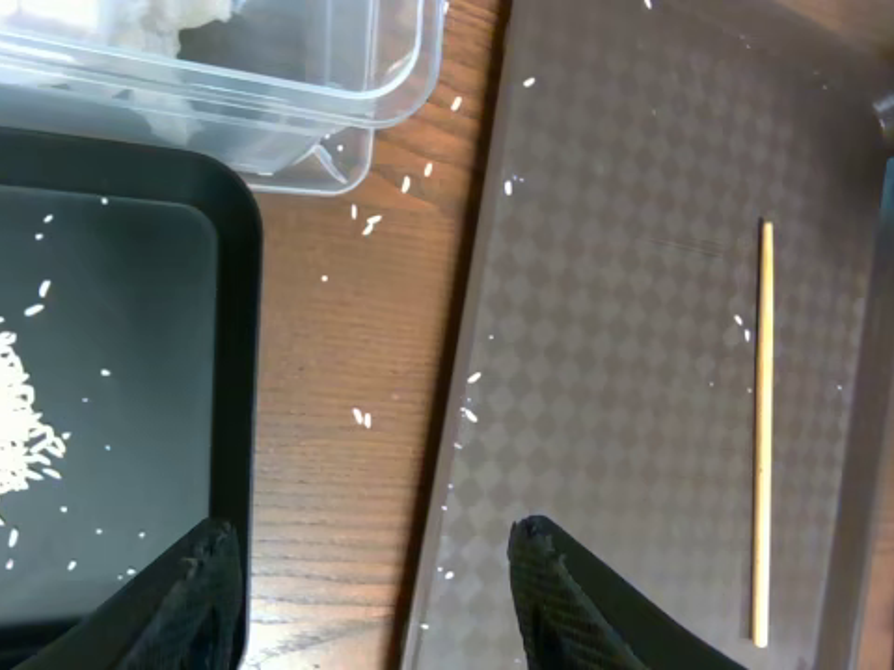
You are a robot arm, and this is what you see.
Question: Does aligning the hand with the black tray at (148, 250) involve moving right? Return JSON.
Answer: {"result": false}

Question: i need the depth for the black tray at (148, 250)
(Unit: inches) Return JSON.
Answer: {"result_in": 8.8}

